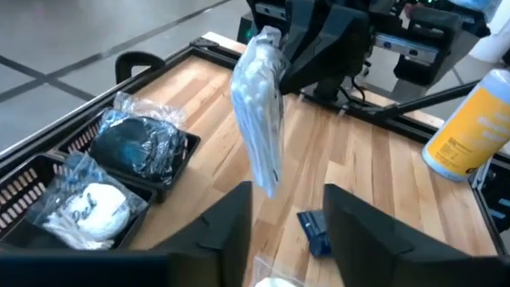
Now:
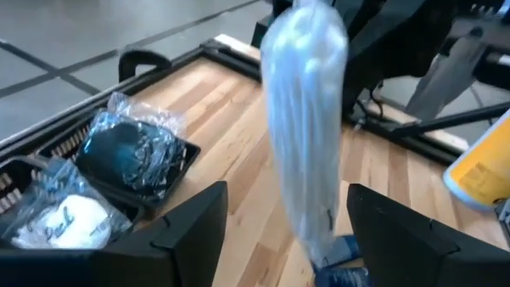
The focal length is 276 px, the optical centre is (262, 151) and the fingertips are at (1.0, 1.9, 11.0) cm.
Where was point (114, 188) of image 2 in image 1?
[128, 176]
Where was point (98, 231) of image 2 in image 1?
[119, 211]
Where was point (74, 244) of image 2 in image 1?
[99, 224]
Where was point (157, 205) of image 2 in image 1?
[167, 188]
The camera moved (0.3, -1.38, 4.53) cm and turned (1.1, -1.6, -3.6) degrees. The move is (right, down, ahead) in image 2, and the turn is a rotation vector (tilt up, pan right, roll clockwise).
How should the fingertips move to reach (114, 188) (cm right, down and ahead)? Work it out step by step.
Same point in image 1: (128, 176)
Lens distortion: small
Corrected for the turn = (128, 176) rotated by (-1.1, 1.6, 3.6) degrees = (136, 173)
Shift in x = 136 − 114 = 22 px
Pixels from centre = 136 − 262 = -126 px
Depth = (focal length × move right − pixels from centre × move ahead) ÷ shift = (276 × 0.3 − (-126) × 4.53) ÷ 22 = (82.8 − (-570.78)) ÷ 22 = 653.58 ÷ 22 = 29.7 cm
Right of the camera ≈ -16.2 cm
Down from the camera ≈ 4.1 cm
Offset = (right, down, depth) − fingertips = (-16.2, 4.1, 29.7) − (1.0, 1.9, 11.0) = (-17.2, 2.2, 18.7) cm
Would closing now pinch that exact spot? no
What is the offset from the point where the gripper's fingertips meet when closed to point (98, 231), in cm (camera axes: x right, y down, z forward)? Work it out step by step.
Same point in image 1: (119, 211)
Lens distortion: small
Corrected for the turn = (119, 211) rotated by (-1.1, 1.6, 3.6) degrees = (124, 207)
Shift in x = 124 − 98 = 26 px
Pixels from centre = 124 − 262 = -138 px
Depth = (focal length × move right − pixels from centre × move ahead) ÷ shift = (276 × 0.3 − (-138) × 4.53) ÷ 26 = (82.8 − (-625.14)) ÷ 26 = 707.94 ÷ 26 = 27.2 cm
Right of the camera ≈ -16.4 cm
Down from the camera ≈ 8.0 cm
Offset = (right, down, depth) − fingertips = (-16.4, 8.0, 27.2) − (1.0, 1.9, 11.0) = (-17.4, 6.1, 16.2) cm
Would closing now pinch that exact spot? no
